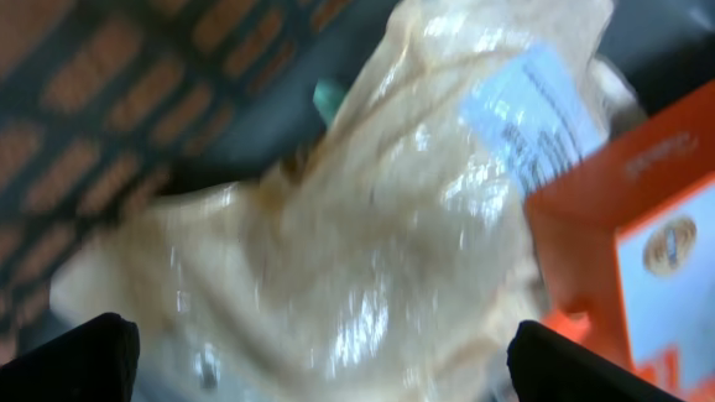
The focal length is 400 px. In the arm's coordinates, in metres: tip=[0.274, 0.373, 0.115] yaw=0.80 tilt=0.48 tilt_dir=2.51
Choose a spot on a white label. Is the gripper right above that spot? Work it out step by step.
White label: at (526, 115)
Spot straight below the gripper: (326, 299)
Gap right in the picture ~ 0.060 m
Gap up in the picture ~ 0.060 m
Picture right, in the arm's axes = (cos(yaw), sin(yaw)) = (cos(0.80), sin(0.80)) = (0.697, 0.717)
Picture up, in the arm's axes = (-sin(yaw), cos(yaw)) = (-0.717, 0.697)
Move = gap right * picture right + gap up * picture up = 0.060 * (0.697, 0.717) + 0.060 * (-0.717, 0.697) = (-0.001, 0.085) m
Target = tip + move = (0.274, 0.373) + (-0.001, 0.085) = (0.273, 0.458) m
Length of the move = sqrt((-0.001)**2 + 0.085**2) = 0.085 m
Lined up (within 0.02 m)? 0.085 >= 0.02, so no
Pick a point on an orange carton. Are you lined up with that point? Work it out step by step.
Orange carton: at (622, 215)
Spot straight below the gripper: (326, 299)
Gap right in the picture ~ 0.076 m
Gap up in the picture ~ 0.031 m
Picture right, in the arm's axes = (cos(yaw), sin(yaw)) = (cos(0.80), sin(0.80)) = (0.697, 0.717)
Picture up, in the arm's axes = (-sin(yaw), cos(yaw)) = (-0.717, 0.697)
Move = gap right * picture right + gap up * picture up = 0.076 * (0.697, 0.717) + 0.031 * (-0.717, 0.697) = (0.031, 0.076) m
Target = tip + move = (0.274, 0.373) + (0.031, 0.076) = (0.305, 0.449) m
Length of the move = sqrt(0.031**2 + 0.076**2) = 0.082 m
Lined up (within 0.02 m)? 0.082 >= 0.02, so no
